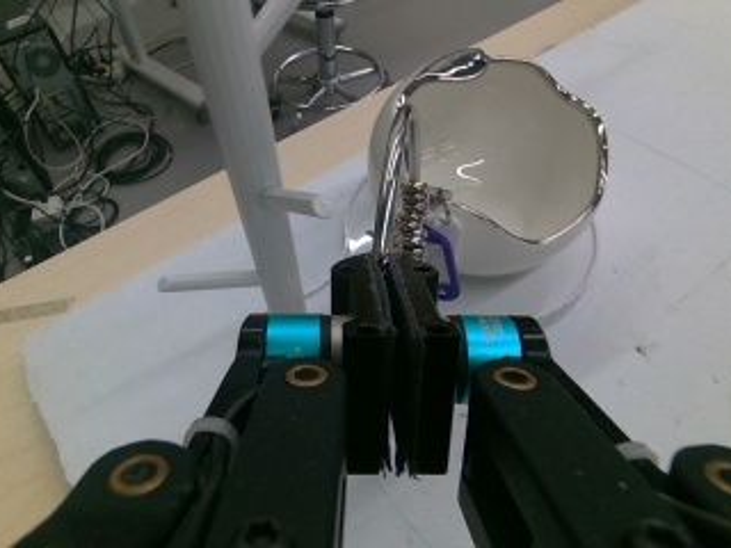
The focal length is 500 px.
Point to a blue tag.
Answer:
(442, 261)

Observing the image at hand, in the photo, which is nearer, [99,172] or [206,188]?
[206,188]

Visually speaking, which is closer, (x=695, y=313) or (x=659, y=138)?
(x=695, y=313)

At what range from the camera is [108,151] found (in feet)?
4.693

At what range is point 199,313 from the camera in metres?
0.318

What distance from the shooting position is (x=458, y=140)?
1.074 feet

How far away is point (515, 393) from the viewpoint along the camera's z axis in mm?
68

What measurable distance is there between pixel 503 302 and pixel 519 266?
33 millimetres

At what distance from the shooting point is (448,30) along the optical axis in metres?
1.763

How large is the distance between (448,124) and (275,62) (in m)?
1.540

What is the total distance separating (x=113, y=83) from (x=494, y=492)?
1.915 m

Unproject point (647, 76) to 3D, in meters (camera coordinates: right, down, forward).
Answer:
(0.259, -0.182, 0.473)

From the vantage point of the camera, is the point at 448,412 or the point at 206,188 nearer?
the point at 448,412

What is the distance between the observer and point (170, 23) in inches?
73.79

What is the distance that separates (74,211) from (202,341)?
122.1 centimetres

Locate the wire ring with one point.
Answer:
(394, 160)

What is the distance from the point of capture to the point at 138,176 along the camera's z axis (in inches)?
54.20

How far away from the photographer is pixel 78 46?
166.4cm

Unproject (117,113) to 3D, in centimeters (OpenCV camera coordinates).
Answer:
(-80.5, -52.3, 155.1)
